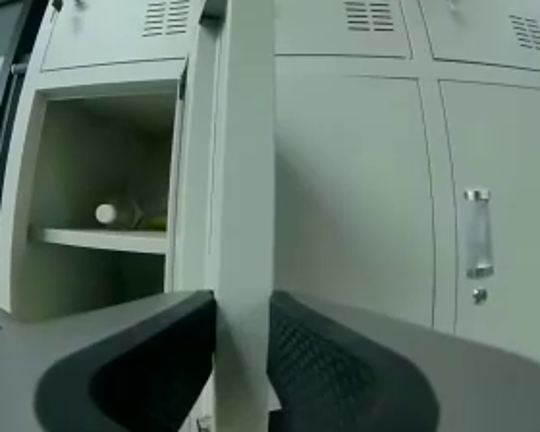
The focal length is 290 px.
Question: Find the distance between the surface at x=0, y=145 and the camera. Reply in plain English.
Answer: Measured from the camera, the surface at x=0, y=145 is 102.1 centimeters away.

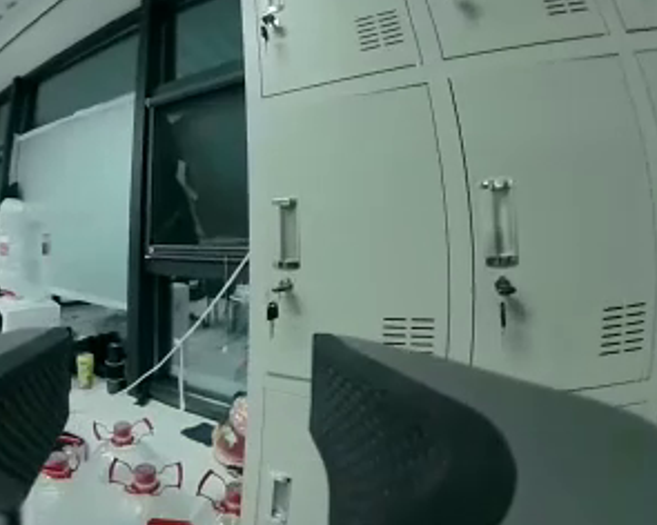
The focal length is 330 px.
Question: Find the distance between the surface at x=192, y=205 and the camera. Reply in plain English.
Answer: Measured from the camera, the surface at x=192, y=205 is 158.7 centimeters away.

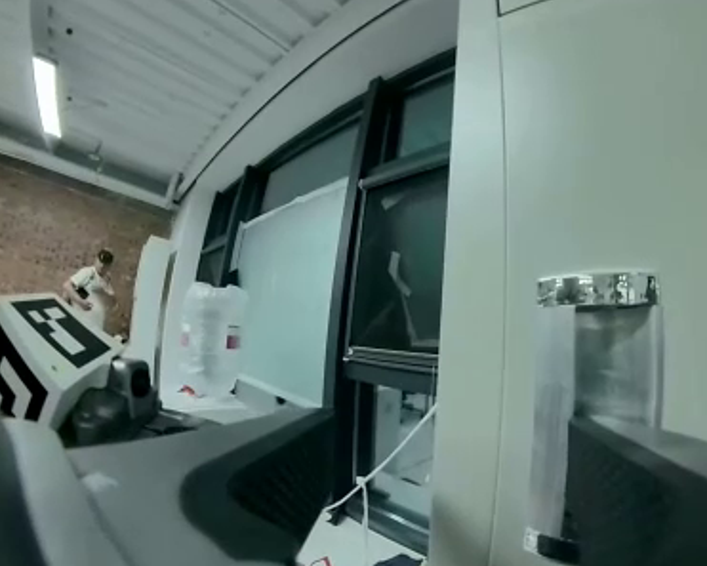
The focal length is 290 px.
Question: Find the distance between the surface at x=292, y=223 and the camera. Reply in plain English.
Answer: Measured from the camera, the surface at x=292, y=223 is 193.9 centimeters away.

